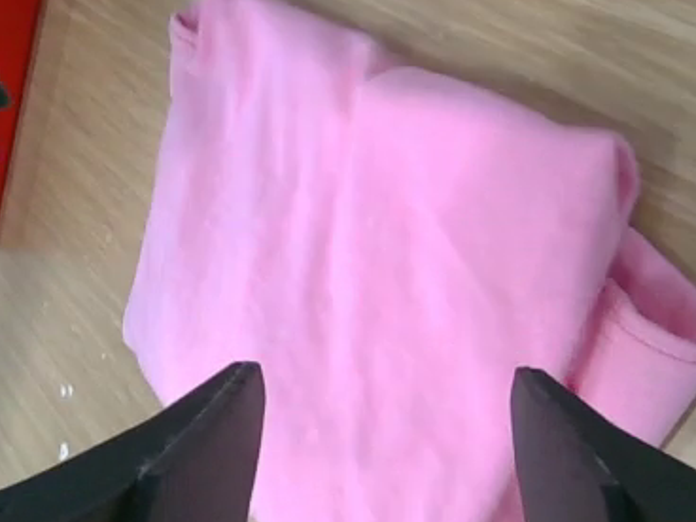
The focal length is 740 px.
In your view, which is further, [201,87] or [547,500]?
[201,87]

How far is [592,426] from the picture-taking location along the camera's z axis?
0.342ft

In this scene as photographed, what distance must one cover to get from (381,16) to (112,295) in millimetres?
244

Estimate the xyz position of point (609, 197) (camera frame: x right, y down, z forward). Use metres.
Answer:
(0.071, -0.017, 0.196)

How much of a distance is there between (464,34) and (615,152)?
3.67 inches

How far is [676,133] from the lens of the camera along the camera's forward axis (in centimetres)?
21.4

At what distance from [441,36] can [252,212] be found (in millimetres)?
101

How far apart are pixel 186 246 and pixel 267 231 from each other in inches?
2.30

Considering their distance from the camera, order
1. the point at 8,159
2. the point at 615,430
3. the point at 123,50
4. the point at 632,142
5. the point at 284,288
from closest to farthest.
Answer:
the point at 615,430 < the point at 632,142 < the point at 284,288 < the point at 123,50 < the point at 8,159

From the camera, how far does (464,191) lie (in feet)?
0.738

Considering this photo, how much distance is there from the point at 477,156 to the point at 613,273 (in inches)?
2.12

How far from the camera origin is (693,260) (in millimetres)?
211

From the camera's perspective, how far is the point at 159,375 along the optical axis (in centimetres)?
35.3

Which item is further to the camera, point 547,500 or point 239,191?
point 239,191

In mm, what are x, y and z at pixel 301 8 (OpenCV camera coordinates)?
(-18, -99, 295)

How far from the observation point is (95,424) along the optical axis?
0.464 metres

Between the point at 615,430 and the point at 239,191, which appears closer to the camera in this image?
the point at 615,430

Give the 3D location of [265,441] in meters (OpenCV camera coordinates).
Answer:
(-0.031, 0.070, 0.286)

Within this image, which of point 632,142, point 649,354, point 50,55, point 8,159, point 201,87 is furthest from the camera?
point 8,159

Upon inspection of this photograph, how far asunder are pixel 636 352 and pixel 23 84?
0.459 metres

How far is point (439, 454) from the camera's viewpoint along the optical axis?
0.226 meters

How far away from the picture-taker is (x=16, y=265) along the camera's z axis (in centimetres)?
53.8

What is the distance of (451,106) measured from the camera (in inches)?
9.06
